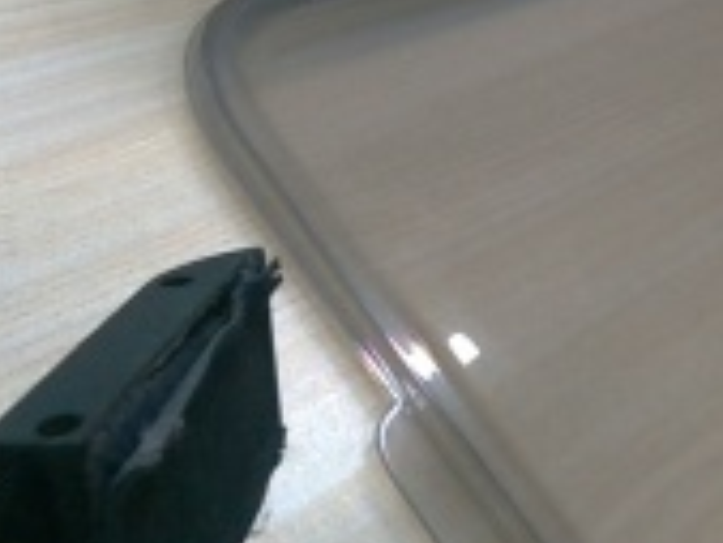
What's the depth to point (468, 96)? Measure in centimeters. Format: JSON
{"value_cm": 20.7}

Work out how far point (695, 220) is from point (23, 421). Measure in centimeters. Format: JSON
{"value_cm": 16.3}

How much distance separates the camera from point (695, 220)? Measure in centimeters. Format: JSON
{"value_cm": 19.9}

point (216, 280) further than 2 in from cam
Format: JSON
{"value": true}

